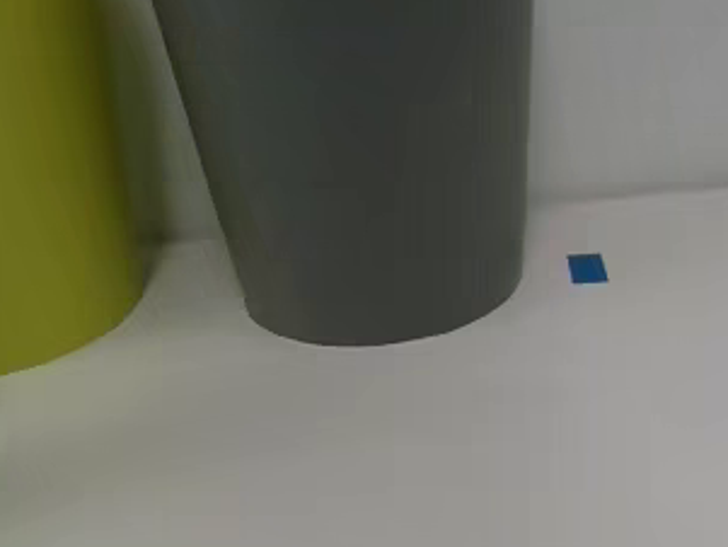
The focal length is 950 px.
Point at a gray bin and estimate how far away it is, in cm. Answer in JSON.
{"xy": [354, 71], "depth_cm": 40.1}
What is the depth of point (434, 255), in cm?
45.5
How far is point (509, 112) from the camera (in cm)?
44.8
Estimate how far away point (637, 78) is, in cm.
58.3
